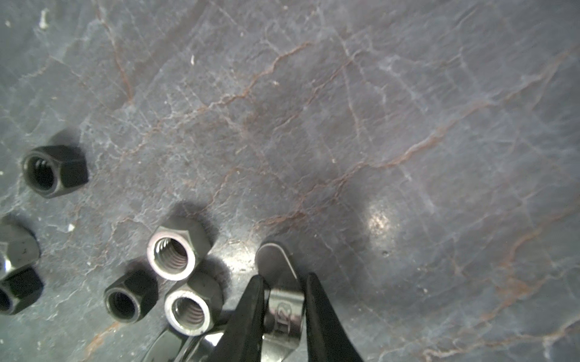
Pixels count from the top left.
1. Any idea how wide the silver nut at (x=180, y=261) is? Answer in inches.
About 0.9 inches across.
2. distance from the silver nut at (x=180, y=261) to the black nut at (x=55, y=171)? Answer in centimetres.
Around 6.7 centimetres.
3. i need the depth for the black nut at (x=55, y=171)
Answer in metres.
It's 0.091 metres away.
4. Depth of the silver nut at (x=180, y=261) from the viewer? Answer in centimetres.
Estimated at 9.7 centimetres.
